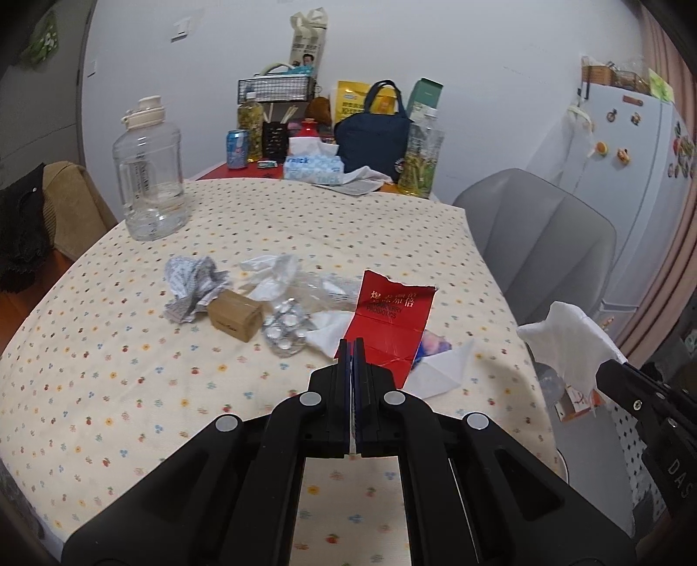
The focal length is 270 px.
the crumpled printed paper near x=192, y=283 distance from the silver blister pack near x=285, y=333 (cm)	10.3
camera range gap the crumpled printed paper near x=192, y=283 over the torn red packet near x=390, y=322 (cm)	5.6
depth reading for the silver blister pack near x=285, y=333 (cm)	21.2
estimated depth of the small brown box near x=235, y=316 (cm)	22.4
